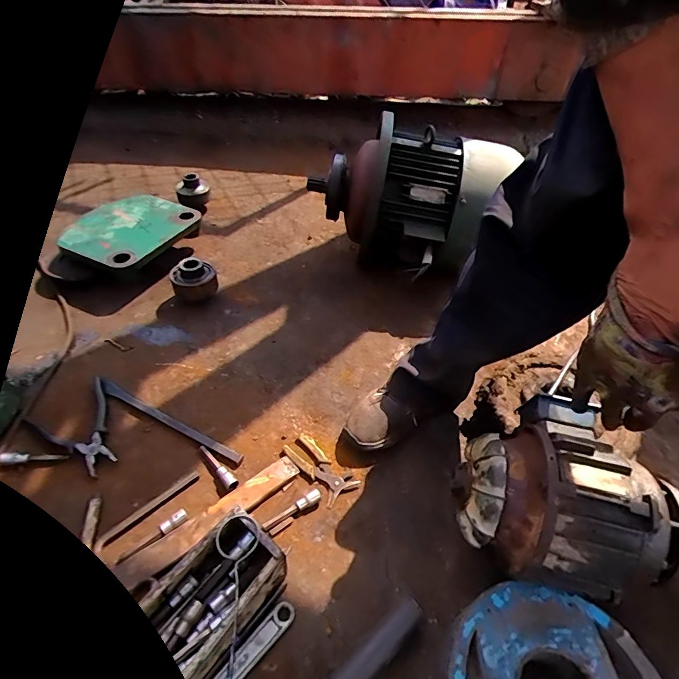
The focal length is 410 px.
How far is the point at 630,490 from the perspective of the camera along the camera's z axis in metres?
0.492

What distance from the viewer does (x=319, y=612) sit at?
55.2 centimetres

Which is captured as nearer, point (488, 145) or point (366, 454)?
point (366, 454)

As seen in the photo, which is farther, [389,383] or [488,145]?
[488,145]

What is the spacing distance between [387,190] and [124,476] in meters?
0.721

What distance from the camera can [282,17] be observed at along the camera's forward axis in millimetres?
1245

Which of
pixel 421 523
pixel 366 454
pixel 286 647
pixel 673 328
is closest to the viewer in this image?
pixel 673 328

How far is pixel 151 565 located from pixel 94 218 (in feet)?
2.938

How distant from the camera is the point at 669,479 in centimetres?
72.0

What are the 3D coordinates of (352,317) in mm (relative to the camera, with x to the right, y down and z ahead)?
(30, -50, 942)

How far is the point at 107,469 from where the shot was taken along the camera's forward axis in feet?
2.206

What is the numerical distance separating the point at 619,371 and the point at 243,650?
54.1cm

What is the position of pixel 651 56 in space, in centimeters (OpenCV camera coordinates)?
(22.4, -20.3, 29.2)

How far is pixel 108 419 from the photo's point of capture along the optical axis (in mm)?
750

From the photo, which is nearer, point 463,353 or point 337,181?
point 463,353

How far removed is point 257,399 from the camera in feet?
2.628

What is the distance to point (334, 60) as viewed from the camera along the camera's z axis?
1311 mm

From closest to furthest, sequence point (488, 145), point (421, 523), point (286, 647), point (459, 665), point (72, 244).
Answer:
point (459, 665)
point (286, 647)
point (421, 523)
point (488, 145)
point (72, 244)

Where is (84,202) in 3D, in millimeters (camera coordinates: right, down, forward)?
(-866, -467, 1384)

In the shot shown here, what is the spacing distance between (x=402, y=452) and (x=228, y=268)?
66.7 centimetres

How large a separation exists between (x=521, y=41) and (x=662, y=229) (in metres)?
1.466

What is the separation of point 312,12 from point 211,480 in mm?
1448

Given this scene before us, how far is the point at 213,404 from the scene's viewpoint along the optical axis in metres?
0.782
